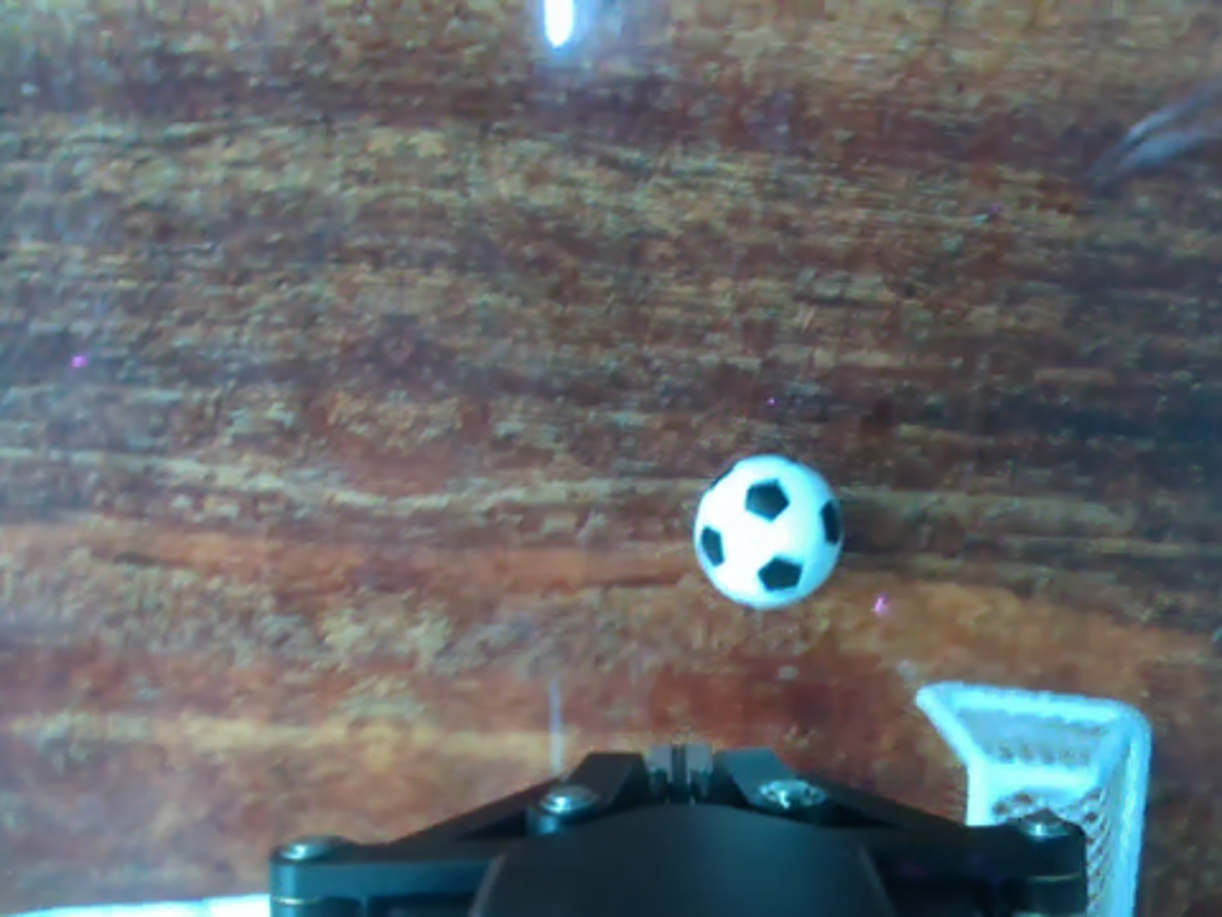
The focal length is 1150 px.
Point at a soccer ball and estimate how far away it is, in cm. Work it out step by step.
Location: (770, 533)
Opposite edges: (715, 585), (821, 479)
Size in the image = √((821 - 715)² + (585 - 479)²) = 150 px
Physical size ≈ 3.6 cm
Distance from the camera = focal length · physical size / size in the image = 1150 · 3.6 / 150 = 27.6 cm
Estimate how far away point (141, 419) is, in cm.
29.4
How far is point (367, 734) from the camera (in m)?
0.298
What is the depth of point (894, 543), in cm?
29.9
